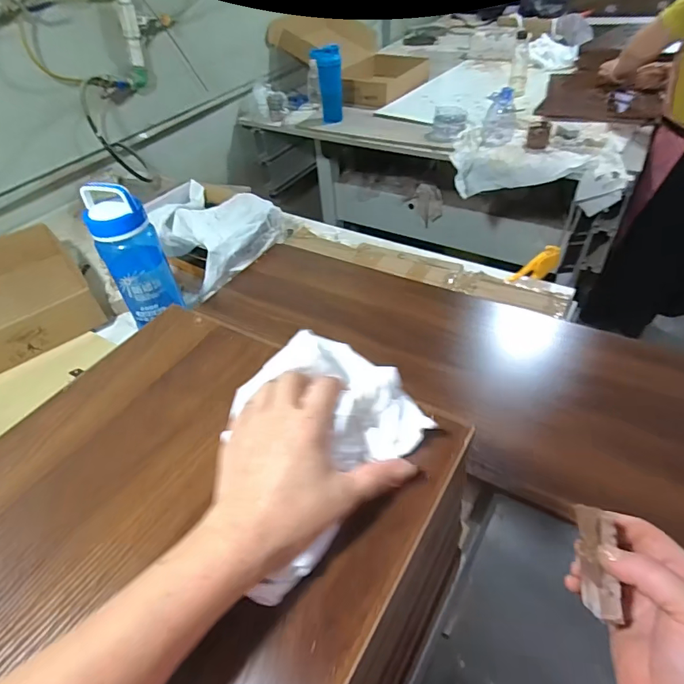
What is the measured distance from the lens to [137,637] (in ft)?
0.700

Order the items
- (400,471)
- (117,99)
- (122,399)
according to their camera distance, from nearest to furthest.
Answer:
(400,471) < (122,399) < (117,99)

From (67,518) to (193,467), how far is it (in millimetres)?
95

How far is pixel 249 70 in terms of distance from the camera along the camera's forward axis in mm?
1687

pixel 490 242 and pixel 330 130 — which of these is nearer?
pixel 330 130

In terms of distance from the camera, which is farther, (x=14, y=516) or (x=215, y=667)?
(x=14, y=516)

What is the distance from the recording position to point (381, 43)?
92.85 inches

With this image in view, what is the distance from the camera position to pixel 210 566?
240mm

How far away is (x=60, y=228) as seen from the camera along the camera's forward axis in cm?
129.3

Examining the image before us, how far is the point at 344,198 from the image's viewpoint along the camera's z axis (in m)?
2.153

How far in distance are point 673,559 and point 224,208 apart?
3.198 feet

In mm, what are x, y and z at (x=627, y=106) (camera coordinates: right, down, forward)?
(908, -750, 1435)

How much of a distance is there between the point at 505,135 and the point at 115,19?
3.826 feet

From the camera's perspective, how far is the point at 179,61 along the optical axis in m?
1.430

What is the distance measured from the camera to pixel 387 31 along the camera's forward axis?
2.404m

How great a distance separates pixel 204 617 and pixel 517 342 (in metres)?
0.702

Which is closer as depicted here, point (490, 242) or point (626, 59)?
point (626, 59)

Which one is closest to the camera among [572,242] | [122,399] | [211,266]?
[122,399]

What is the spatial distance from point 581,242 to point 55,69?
1.601m

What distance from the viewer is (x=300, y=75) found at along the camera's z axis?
1.873 m

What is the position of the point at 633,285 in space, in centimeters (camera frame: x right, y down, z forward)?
(102.3, -19.9, 158.2)

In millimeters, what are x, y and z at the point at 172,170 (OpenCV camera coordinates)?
(-583, -591, 1551)

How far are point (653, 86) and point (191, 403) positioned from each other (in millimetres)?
1741
